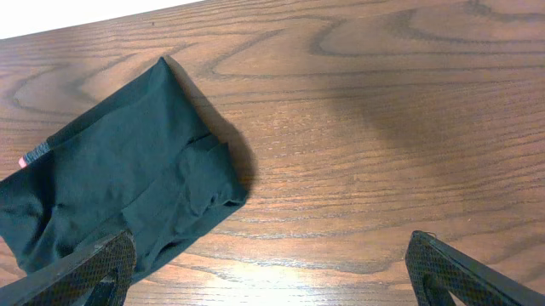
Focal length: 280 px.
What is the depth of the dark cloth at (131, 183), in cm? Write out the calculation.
Real size ≈ 26.0 cm
Edge pixels: (18, 263), (207, 130)
Apparent size = √((207 - 18)² + (263 - 130)²) = 231 px
Distance from the camera = focal length · real size / apparent size = 280 · 26.0 / 231 = 31.5 cm
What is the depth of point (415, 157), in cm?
27.1
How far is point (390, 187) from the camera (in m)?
0.27
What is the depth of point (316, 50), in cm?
31.6
